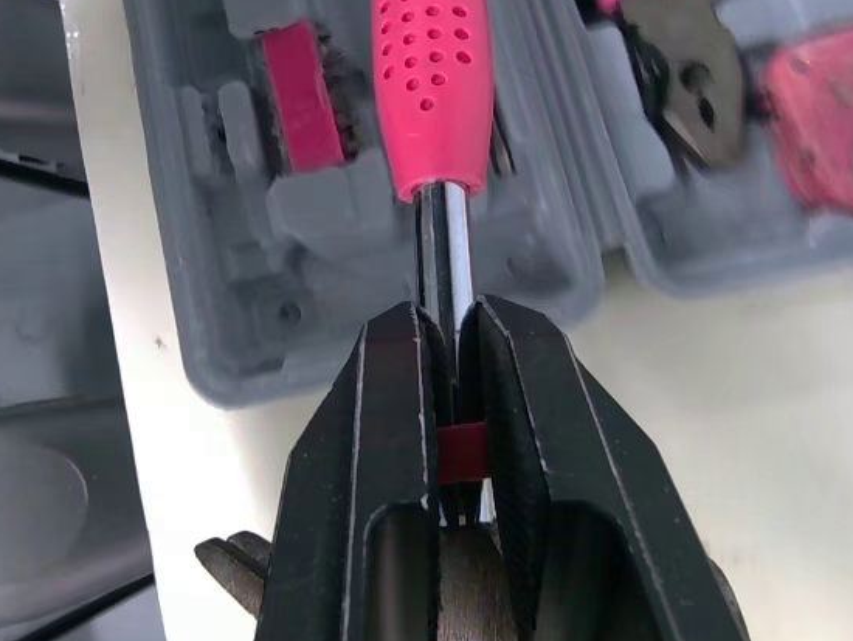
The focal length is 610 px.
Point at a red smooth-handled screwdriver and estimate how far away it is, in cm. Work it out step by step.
Location: (435, 76)
Edge pixels: (383, 135), (490, 132)
Span in the image = sqrt((490 - 383)^2 + (135 - 132)^2) = 107 px
True span: about 1.9 cm
Depth = focal length * true span / span in the image = 610 * 1.9 / 107 = 10.8 cm
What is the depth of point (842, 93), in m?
0.162
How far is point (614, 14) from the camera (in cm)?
17.3
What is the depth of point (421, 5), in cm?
11.0
